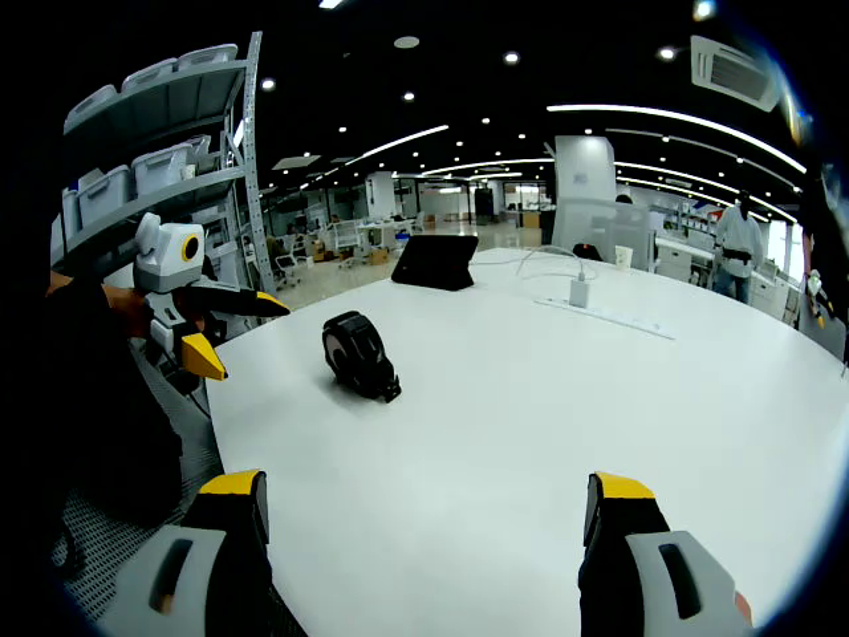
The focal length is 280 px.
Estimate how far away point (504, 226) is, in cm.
508.4
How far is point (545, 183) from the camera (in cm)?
463.4
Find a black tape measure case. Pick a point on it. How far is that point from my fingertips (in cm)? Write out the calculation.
Where the fingertips would meet: pixel (436, 465), depth ≈ 12.5 cm
Black tape measure case: pixel (354, 354), depth ≈ 28.6 cm
Forward = object depth − fingertip depth = 28.6 − 12.5 = 16.1 cm
Right of the fingertips ≈ -8.1 cm
Down from the fingertips ≈ -4.3 cm
Straight-line distance = √(forward² + right² + down²) = √(16.1² + (-8.1)² + (-4.3)²) = 18.5 cm
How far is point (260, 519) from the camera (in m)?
0.072
